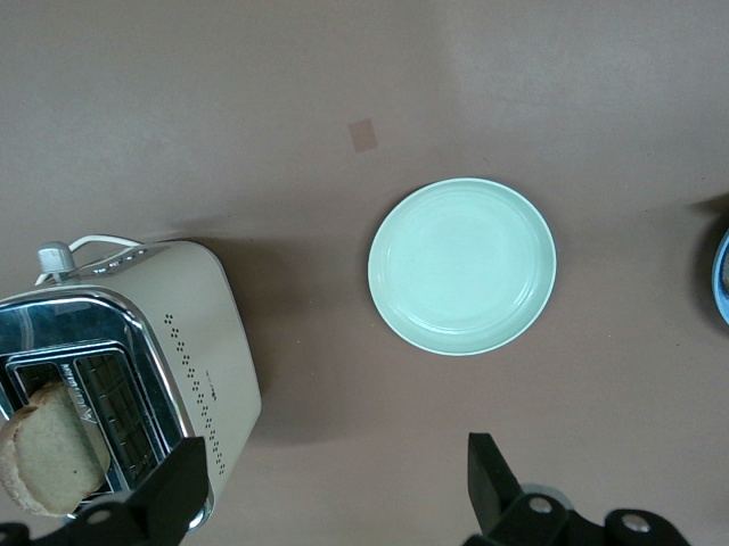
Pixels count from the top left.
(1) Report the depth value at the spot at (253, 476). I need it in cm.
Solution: Somewhere near 60.5 cm.
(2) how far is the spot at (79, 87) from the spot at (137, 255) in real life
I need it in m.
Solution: Somewhere around 0.190 m.
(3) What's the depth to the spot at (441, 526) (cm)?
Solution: Roughly 61.7 cm.
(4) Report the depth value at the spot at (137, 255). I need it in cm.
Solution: It's 43.9 cm away.
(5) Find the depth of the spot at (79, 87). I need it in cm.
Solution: Close to 45.5 cm.
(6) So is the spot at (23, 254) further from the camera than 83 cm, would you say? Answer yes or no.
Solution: No
